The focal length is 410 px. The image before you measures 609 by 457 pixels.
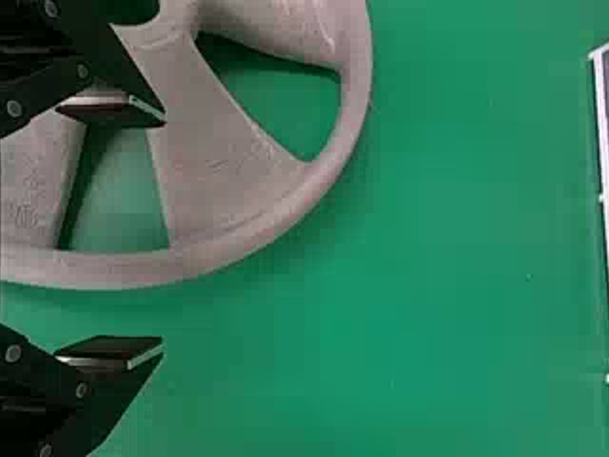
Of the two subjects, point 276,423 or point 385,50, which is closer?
point 276,423

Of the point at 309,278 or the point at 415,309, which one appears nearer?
the point at 309,278

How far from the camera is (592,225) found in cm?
38.0

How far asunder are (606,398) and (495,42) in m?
0.35

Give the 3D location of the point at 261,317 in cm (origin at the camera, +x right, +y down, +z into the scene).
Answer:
(-2.7, 5.8, 27.2)

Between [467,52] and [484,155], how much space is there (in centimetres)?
9.7

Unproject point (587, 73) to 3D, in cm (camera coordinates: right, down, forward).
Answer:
(30.4, -16.8, 41.3)

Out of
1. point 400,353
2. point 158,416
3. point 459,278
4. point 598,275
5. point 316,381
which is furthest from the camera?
point 598,275

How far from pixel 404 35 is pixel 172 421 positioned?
33.4 centimetres

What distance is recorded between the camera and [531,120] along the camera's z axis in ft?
1.23

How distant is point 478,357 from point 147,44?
318mm

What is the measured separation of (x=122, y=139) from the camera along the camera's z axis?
257 millimetres

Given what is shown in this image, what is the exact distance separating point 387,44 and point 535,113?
0.17 m

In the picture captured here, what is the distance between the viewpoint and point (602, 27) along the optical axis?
0.43 metres

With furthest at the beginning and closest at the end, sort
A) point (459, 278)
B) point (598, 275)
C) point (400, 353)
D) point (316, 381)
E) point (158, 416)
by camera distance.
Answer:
point (598, 275) > point (459, 278) > point (400, 353) > point (316, 381) > point (158, 416)

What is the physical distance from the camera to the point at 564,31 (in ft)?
1.35

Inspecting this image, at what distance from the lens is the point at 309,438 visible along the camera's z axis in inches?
10.52

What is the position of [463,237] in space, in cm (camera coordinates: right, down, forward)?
(13.1, 0.7, 32.8)

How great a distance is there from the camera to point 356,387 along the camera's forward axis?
0.927 feet

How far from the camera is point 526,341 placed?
1.089 feet

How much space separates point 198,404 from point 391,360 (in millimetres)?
133

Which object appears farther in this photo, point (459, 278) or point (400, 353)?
point (459, 278)

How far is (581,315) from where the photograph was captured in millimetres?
356
